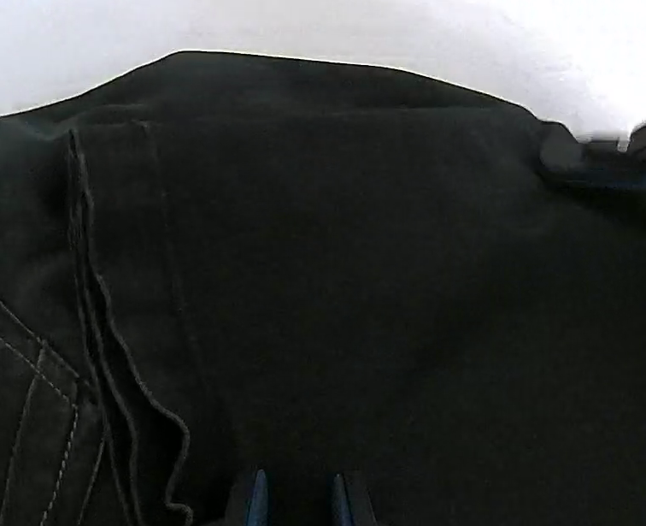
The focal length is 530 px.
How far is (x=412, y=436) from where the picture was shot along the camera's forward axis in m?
0.136

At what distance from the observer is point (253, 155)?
7.07 inches

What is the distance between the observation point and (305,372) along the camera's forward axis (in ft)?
0.453

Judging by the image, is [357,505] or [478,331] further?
[478,331]

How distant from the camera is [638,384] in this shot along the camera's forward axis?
0.164 metres

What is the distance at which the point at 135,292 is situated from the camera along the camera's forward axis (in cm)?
14.1

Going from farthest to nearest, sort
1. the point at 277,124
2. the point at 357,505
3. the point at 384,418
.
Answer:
the point at 277,124, the point at 384,418, the point at 357,505

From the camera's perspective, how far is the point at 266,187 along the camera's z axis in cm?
17.3

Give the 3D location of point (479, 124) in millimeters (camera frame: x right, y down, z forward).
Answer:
(67, -62, 219)

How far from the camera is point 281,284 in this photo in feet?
0.505

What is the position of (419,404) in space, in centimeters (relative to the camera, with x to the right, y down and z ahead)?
(2.7, 3.9, 14.2)

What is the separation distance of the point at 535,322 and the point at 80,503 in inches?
5.90

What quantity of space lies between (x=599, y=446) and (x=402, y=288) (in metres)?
0.082

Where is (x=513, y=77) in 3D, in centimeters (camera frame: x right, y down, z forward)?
(13.4, -13.7, 34.8)

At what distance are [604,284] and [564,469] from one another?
80 millimetres

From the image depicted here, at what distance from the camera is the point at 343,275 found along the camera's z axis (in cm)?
16.0

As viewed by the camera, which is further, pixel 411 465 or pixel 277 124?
pixel 277 124

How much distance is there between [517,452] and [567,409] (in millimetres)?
26

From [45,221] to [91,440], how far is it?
0.080 metres

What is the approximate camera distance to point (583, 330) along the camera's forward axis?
173 millimetres

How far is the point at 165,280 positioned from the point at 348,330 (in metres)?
0.054

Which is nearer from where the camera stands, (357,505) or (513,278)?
(357,505)

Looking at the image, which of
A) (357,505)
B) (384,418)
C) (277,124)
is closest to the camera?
(357,505)
